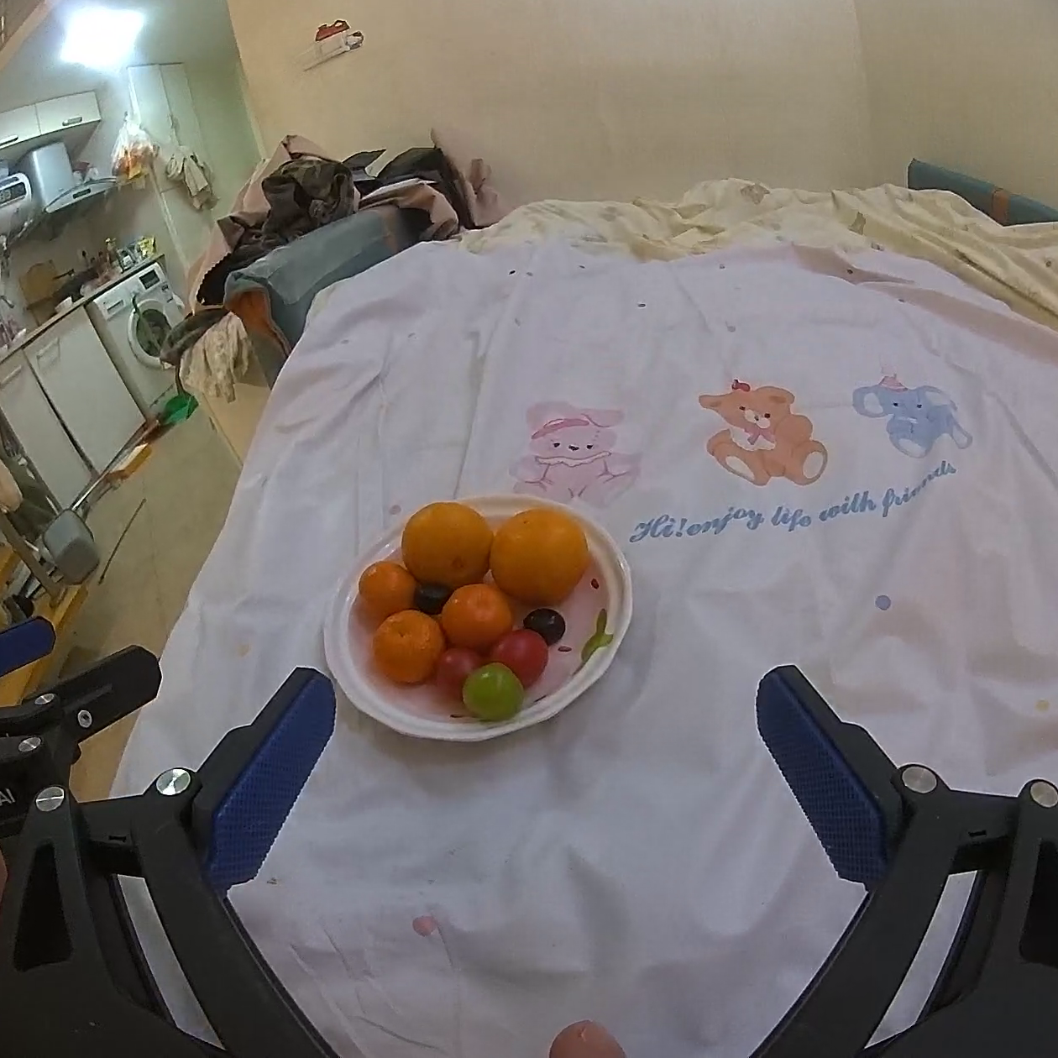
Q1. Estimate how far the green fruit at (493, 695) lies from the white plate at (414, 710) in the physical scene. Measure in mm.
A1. 57

